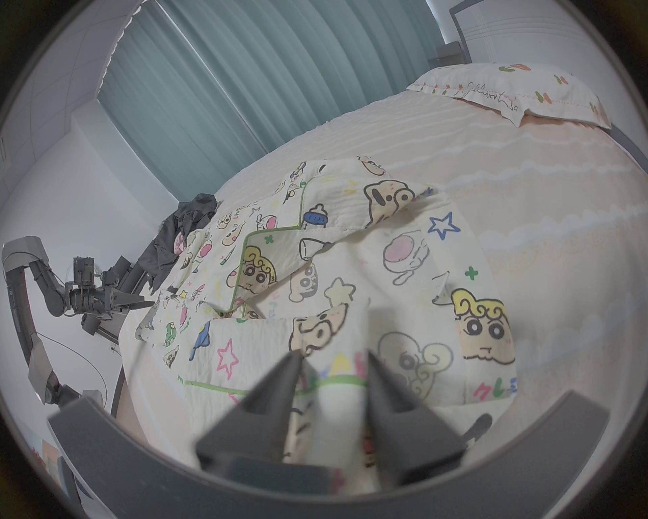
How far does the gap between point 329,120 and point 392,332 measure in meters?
1.525

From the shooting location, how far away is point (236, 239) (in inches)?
11.64

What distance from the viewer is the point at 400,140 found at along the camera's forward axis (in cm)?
25.3

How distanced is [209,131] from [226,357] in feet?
6.585

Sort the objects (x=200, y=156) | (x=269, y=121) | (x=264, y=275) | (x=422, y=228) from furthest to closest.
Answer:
1. (x=200, y=156)
2. (x=269, y=121)
3. (x=264, y=275)
4. (x=422, y=228)

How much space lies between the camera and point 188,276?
0.301 m

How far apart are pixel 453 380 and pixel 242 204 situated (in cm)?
53.9

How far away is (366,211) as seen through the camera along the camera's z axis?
0.131m

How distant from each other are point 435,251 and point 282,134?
1616mm

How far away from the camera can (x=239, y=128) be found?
1.229 meters

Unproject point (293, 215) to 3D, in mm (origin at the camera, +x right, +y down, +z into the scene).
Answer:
(-36, -52, 201)

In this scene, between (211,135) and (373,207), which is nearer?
(373,207)

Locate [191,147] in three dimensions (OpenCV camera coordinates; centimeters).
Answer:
(-140.3, -119.3, 137.2)

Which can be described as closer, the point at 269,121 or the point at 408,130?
the point at 408,130

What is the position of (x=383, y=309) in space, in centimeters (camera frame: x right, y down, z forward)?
(3.8, 3.1, 10.4)

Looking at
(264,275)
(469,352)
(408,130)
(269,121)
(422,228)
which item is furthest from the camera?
(269,121)

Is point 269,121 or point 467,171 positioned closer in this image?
point 467,171

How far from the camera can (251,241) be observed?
138mm

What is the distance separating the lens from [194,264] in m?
0.318

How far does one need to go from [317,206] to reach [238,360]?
121mm

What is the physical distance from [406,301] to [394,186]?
0.083m

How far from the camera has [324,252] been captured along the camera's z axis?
0.149 metres

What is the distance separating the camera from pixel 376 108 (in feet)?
1.898
